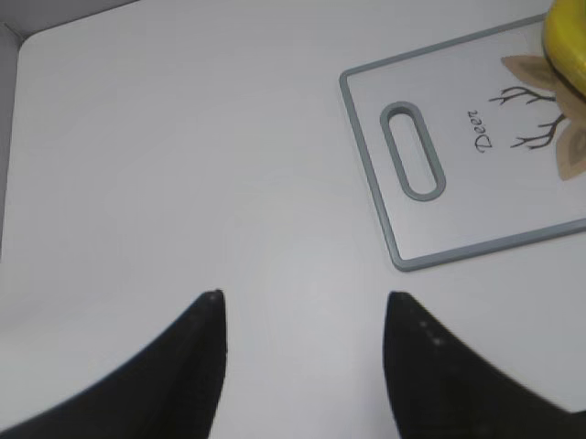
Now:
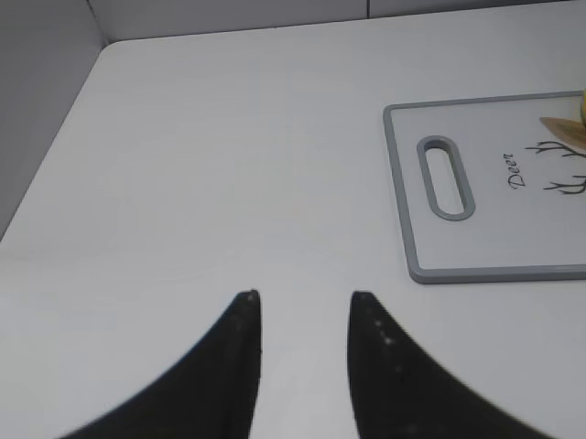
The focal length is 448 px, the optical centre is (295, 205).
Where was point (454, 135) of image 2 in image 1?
[415, 100]
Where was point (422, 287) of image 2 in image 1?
[406, 275]
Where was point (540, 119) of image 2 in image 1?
[501, 60]
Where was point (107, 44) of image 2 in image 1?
[23, 40]
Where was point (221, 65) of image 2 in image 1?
[154, 45]
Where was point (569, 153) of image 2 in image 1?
[534, 98]
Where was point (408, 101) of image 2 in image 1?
[363, 57]
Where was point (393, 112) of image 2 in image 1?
[349, 80]
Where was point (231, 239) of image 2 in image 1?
[218, 259]
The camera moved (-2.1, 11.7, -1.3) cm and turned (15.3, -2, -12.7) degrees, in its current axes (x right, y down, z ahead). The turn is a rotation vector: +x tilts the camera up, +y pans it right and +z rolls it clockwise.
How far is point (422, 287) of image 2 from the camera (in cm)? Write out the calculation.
Match in image 1: (406, 275)
Lens distortion: small
Without the rotation = (406, 275) rotated by (-15.3, 2, 12.7) degrees = (400, 434)
Disparity in y = 434 − 287 = 147 px
Pixels from centre = 434 − 205 = 229 px
Depth = (focal length × move down − pixels from centre × move ahead) / disparity = (448 × 11.7 − 229 × (-1.3)) / 147 = (5241.6 − (-297.7)) / 147 = 5539.3 / 147 = 37.7 cm
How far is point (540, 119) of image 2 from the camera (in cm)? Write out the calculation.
Match in image 1: (501, 60)
Lens distortion: small
Without the rotation = (501, 60) rotated by (-15.3, 2, 12.7) degrees = (526, 231)
Disparity in y = 231 − 119 = 112 px
Pixels from centre = 231 − 205 = 26 px
Depth = (focal length × move down − pixels from centre × move ahead) / disparity = (448 × 11.7 − 26 × (-1.3)) / 112 = (5241.6 − (-33.8)) / 112 = 5275.4 / 112 = 47.1 cm
